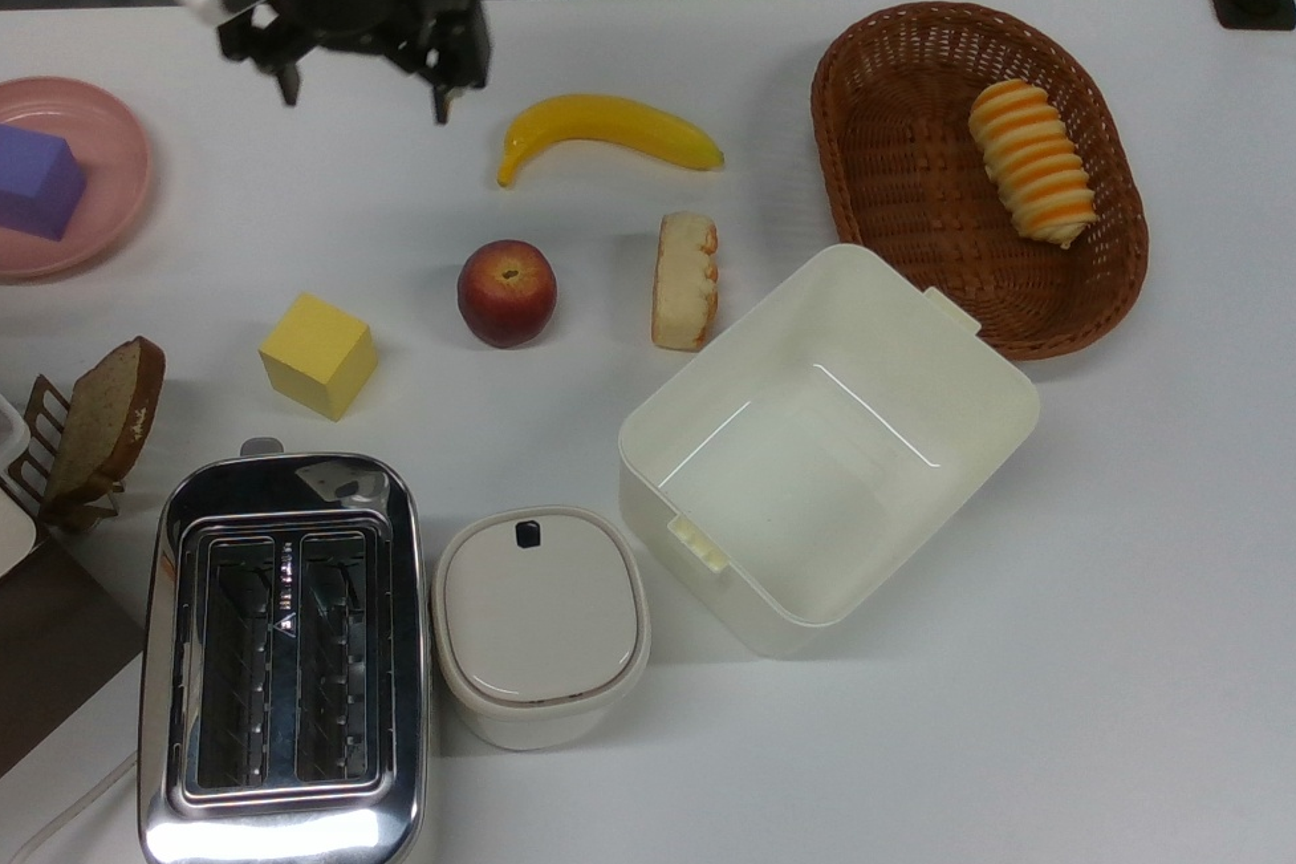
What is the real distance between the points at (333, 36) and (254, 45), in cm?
5.6
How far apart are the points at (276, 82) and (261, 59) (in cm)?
3.1
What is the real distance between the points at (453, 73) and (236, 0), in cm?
16.7
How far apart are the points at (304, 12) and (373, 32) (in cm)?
5.0
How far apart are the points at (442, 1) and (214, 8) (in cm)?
14.0
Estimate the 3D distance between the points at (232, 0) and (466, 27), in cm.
13.7
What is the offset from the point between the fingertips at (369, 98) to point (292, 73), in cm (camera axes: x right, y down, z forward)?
-4.3, -1.0, -1.7
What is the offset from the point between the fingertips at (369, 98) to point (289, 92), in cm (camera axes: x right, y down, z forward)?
-4.5, 0.1, -1.6
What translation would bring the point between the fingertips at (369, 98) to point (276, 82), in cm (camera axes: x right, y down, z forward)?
-5.2, -0.4, -1.8
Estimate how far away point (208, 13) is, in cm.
52.3
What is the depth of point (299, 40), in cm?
64.0
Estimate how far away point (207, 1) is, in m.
0.517
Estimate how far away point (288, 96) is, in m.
0.705
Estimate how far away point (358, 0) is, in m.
0.575
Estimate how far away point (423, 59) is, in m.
0.652
